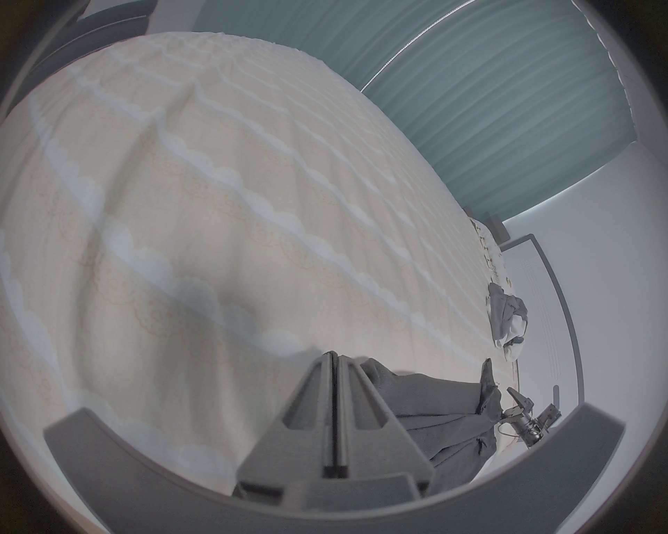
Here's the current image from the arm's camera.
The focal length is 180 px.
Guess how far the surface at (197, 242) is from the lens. From where the picture was taken, the surface at (197, 242) is about 87 mm away.
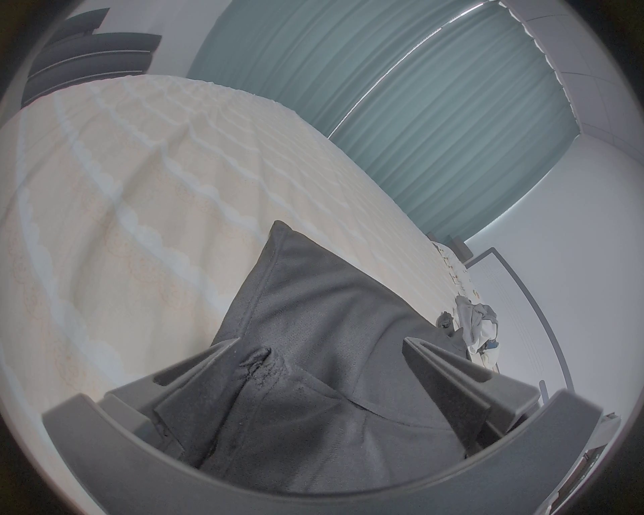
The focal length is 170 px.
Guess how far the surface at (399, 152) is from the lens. From where the picture was taken, the surface at (399, 152) is about 1209 mm away.
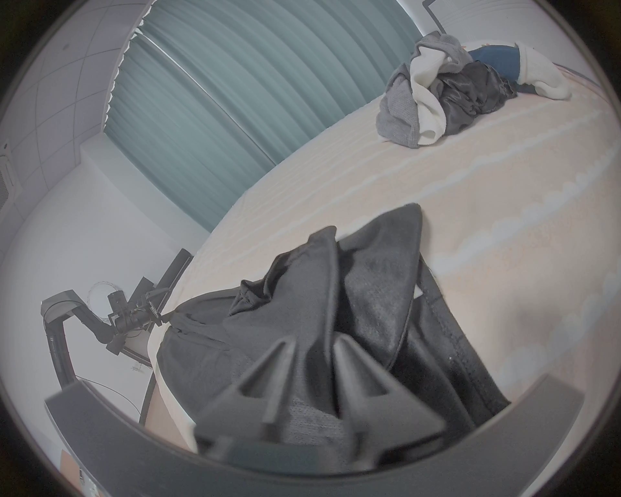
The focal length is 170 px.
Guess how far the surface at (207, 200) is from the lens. From where the picture was taken, the surface at (207, 200) is about 1859 mm away.
